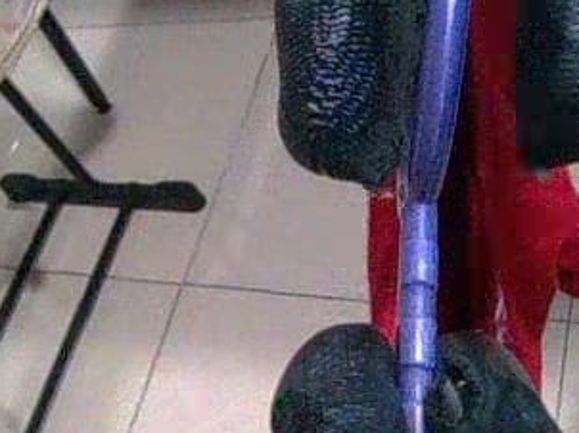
I'm wondering how far the point at <476, 338> is from the point at <77, 418>.
Options: 103.2 inches | 41.3 inches | 162.9 inches | 65.3 inches
41.3 inches

Please give distance of the point at <102, 426> from the point at <369, 62>.
Options: 40.6 inches | 127.0 inches | 23.0 inches | 71.8 inches
40.6 inches

Is the point at <369, 62> out past 2 inches from the camera?
Options: Yes | No
Yes

Tell me how far it is between the point at <10, 319> and the point at <208, 186>.
Options: 5.7 inches | 14.1 inches | 3.6 inches | 9.0 inches
14.1 inches

State how much farther from the camera the point at <102, 426> is than the point at <476, 338>.
Options: 37.4 inches | 62.6 inches
37.4 inches

